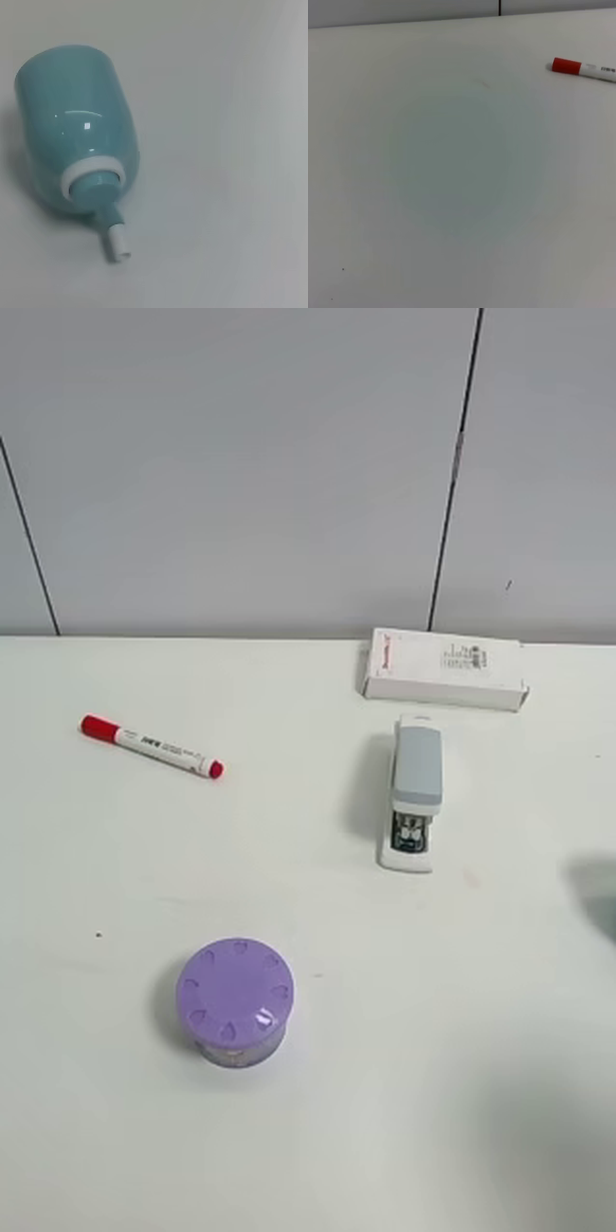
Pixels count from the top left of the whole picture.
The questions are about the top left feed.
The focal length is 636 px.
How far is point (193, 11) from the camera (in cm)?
51.9
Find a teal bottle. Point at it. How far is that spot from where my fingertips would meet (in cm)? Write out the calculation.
Where the fingertips would meet: pixel (204, 285), depth ≈ 12.0 cm
Teal bottle: pixel (77, 133), depth ≈ 34.2 cm
Ahead = object depth - fingertip depth = 34.2 - 12.0 = 22.2 cm
Right of the fingertips ≈ -5.9 cm
Down from the fingertips ≈ -2.4 cm
Total distance = √(ahead² + right² + down²) = √(22.2² + (-5.9)² + (-2.4)²) = 23.1 cm
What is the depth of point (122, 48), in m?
0.489
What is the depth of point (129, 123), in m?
0.376
